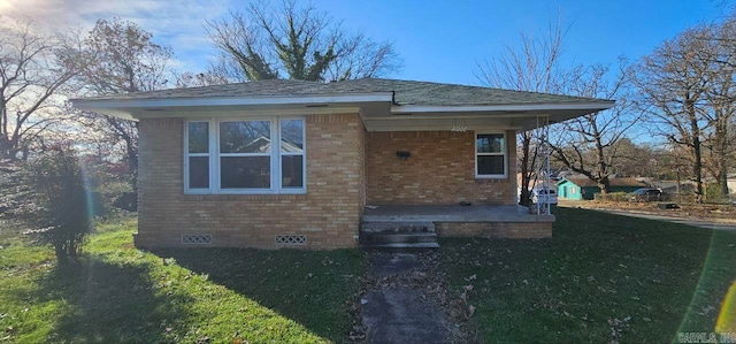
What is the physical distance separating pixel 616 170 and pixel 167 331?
1469 inches

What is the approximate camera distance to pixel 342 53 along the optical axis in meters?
27.6

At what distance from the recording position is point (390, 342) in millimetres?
3438

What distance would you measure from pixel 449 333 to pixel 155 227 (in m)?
5.89

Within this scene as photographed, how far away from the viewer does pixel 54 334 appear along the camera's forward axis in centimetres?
357

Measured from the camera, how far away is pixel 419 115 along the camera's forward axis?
789cm

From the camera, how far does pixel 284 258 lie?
6.00 meters

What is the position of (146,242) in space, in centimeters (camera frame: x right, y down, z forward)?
(-429, 136, 683)

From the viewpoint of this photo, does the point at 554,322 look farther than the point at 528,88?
No

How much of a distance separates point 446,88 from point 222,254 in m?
6.79

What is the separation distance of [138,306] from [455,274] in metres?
4.15

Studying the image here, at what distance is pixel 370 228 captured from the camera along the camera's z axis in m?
6.89

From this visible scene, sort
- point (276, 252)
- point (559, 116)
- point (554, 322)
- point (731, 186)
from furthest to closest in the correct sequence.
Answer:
1. point (731, 186)
2. point (559, 116)
3. point (276, 252)
4. point (554, 322)

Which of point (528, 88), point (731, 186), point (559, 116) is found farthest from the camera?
point (731, 186)

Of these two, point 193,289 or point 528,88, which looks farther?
point 528,88

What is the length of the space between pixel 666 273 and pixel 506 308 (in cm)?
336

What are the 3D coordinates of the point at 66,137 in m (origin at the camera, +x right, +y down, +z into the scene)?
(-18.02, -2.06, 21.03)

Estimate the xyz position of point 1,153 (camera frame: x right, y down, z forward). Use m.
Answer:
(-19.69, -0.99, 18.94)

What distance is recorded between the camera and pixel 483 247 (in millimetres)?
6523

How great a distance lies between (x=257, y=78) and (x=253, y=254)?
21.7 metres

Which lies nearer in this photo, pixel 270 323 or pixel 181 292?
pixel 270 323

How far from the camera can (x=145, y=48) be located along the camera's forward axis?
22406 millimetres

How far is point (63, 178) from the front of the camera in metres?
5.86
